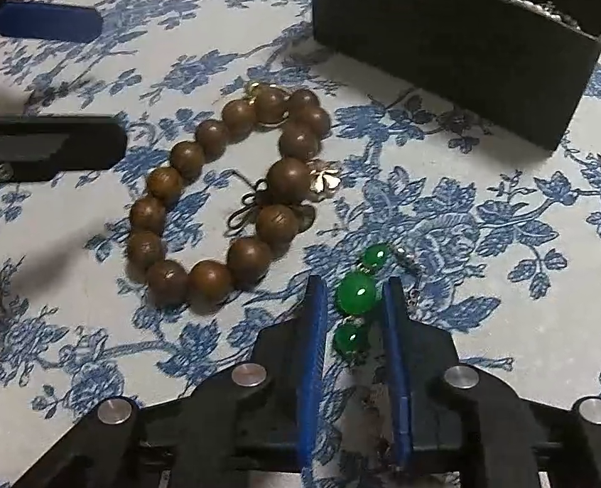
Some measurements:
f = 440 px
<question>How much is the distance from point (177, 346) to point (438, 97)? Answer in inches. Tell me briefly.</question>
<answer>Measured in 3D, the distance from point (177, 346) to point (438, 97) is 5.7 in.</answer>
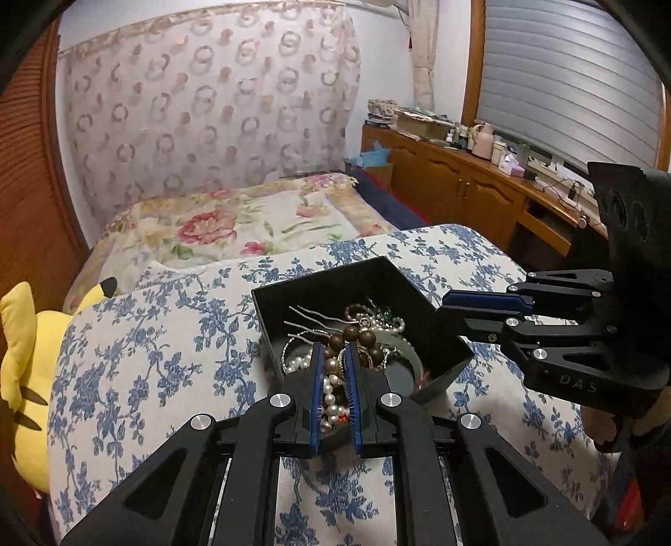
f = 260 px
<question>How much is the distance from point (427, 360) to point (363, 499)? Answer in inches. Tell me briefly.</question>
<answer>Measured in 3D, the distance from point (427, 360) to point (363, 499) is 5.2 in.</answer>
